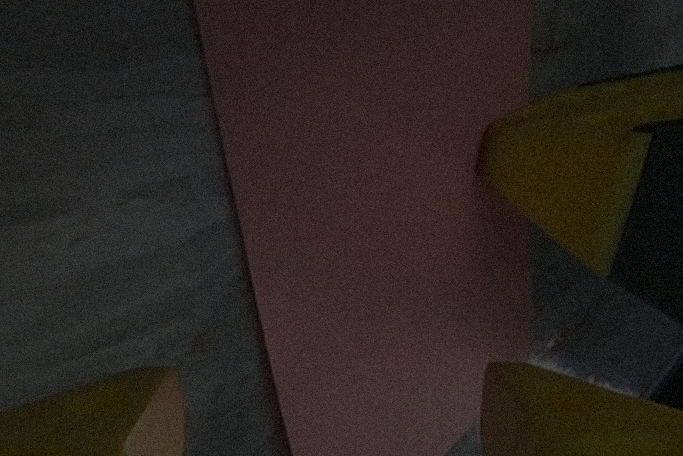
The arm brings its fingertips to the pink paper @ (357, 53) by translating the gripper 0 inches right, 1 inch up and 3 inches forward.
